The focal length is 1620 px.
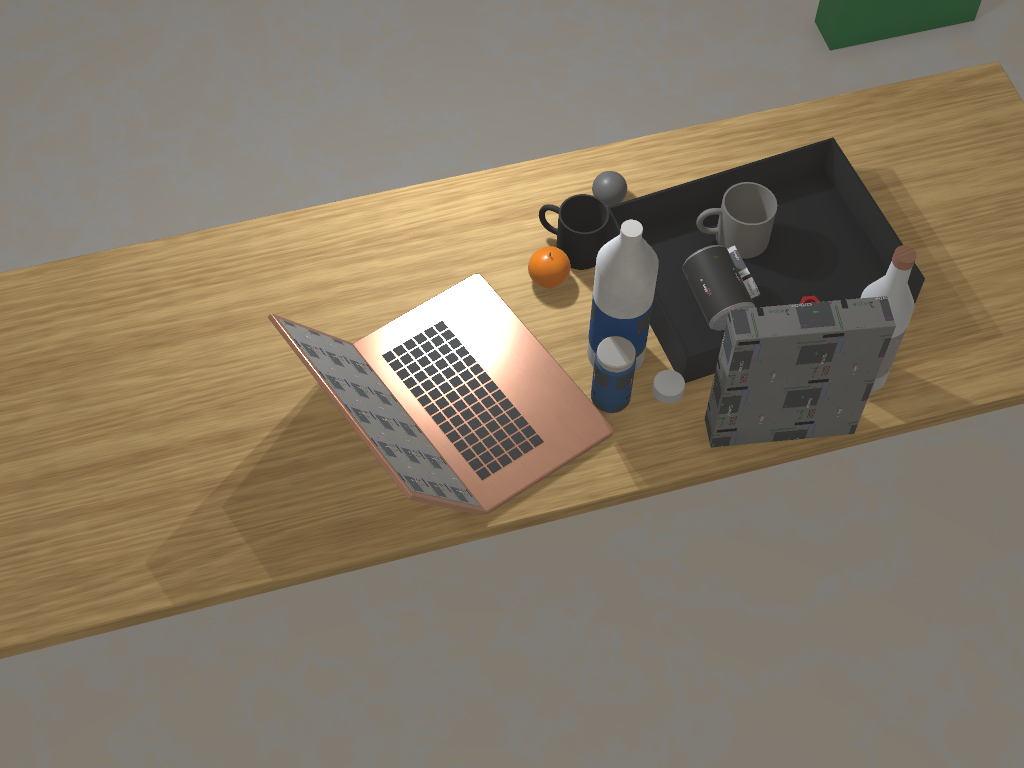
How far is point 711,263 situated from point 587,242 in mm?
204

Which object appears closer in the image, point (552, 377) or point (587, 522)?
point (552, 377)

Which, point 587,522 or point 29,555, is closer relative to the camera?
point 29,555

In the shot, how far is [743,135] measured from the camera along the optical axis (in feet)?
8.88

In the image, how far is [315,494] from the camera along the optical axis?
2.33m

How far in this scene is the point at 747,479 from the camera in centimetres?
312.0

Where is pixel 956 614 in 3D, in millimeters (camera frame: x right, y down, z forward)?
(818, 424, 2977)

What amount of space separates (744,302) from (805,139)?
456mm

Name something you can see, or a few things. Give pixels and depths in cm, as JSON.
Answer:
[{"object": "ball", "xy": [610, 187], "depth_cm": 257.7}, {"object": "box", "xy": [797, 370], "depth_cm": 222.7}]

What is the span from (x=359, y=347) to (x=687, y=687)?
92.1 centimetres

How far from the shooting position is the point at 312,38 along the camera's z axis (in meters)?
3.71

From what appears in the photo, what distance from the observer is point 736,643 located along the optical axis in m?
2.94

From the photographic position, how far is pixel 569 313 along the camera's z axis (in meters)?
2.51

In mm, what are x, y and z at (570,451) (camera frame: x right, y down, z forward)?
(86, 99, 2366)

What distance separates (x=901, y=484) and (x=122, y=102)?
1878 millimetres

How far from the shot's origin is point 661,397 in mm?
2416

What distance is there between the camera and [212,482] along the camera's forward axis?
2.34 meters

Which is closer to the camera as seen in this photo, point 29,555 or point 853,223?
point 29,555
